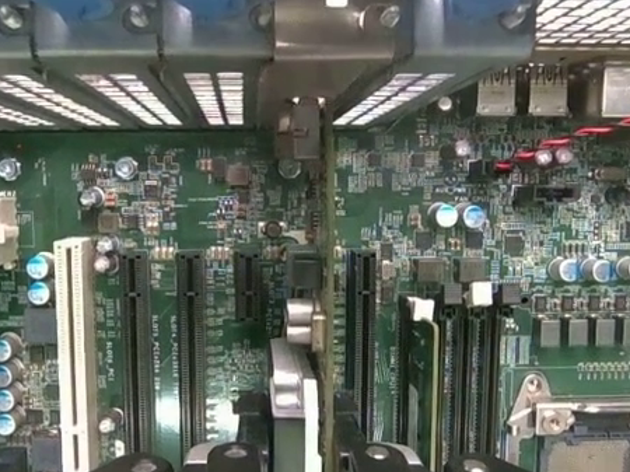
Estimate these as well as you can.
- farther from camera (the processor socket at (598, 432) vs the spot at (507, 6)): The processor socket at (598, 432)
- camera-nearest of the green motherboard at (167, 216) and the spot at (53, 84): The spot at (53, 84)
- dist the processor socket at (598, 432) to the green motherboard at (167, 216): 18.2 centimeters
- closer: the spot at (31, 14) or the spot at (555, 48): The spot at (31, 14)
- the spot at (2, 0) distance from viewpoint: 8.2 centimeters
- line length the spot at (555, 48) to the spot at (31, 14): 14.5 centimeters
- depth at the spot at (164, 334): 19.8 centimeters
